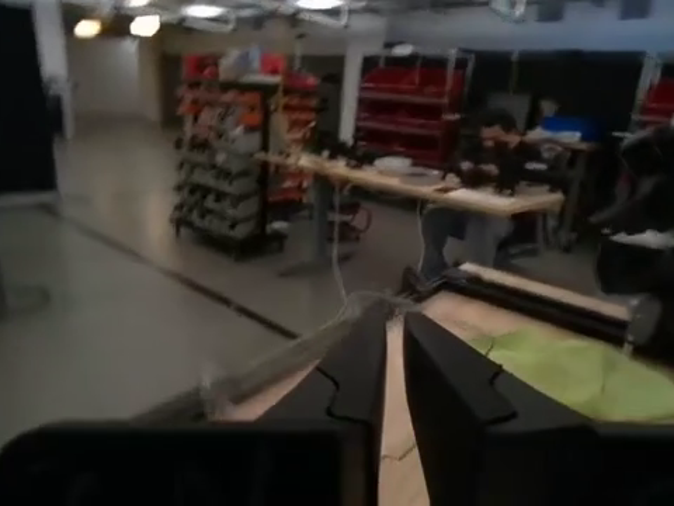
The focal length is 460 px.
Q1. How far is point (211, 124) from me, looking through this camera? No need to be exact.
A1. About 3.5 m.

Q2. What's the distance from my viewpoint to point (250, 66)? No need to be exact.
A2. The camera is 3.6 m from point (250, 66).

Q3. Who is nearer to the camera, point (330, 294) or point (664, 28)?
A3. That's point (330, 294).

